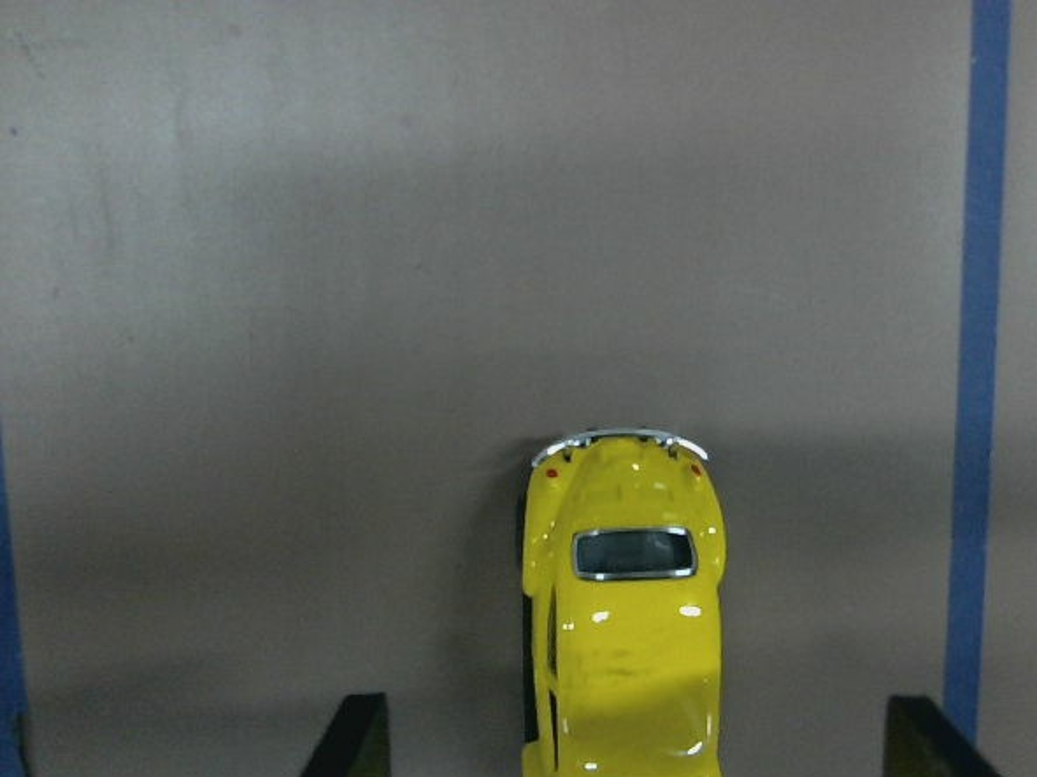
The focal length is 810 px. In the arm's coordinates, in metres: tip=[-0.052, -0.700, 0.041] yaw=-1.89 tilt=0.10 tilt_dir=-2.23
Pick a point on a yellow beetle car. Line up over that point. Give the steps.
Yellow beetle car: at (622, 542)
Going straight down, the gripper lands at: (627, 711)
Gap right in the image ≈ 0.000 m
Gap up in the image ≈ 0.033 m
Image right, in the arm's axes = (cos(yaw), sin(yaw)) = (cos(-1.89), sin(-1.89)) = (-0.314, -0.949)
Image up, in the arm's axes = (-sin(yaw), cos(yaw)) = (0.949, -0.314)
Move = gap right × image right + gap up × image up = 0.000 × (-0.314, -0.949) + 0.033 × (0.949, -0.314) = (0.031, -0.010) m
Target = tip + move = (-0.052, -0.700) + (0.031, -0.010) = (-0.021, -0.710) m
Distance to move = √(0.031² + (-0.010)²) = 0.033 m
Already lined up (within 0.02 m)? 0.033 ≥ 0.02, so no
